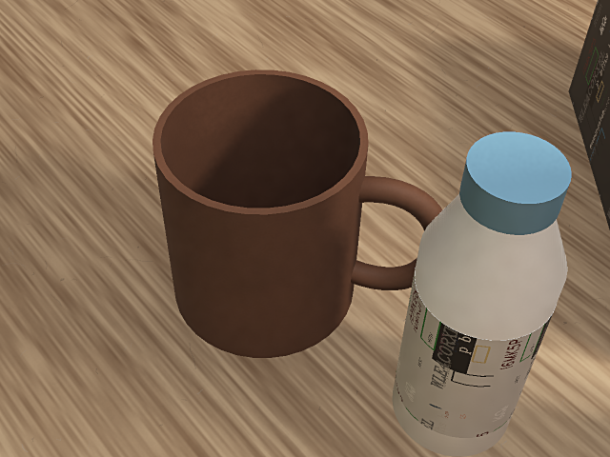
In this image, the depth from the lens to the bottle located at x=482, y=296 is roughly 25.7cm.
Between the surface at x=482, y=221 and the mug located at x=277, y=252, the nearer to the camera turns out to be the surface at x=482, y=221.
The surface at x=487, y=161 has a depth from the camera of 24.6cm.
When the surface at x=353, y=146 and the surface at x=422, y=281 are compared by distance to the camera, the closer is the surface at x=422, y=281.
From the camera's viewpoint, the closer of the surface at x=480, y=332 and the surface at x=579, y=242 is the surface at x=480, y=332.
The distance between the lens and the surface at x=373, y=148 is 44.4cm.
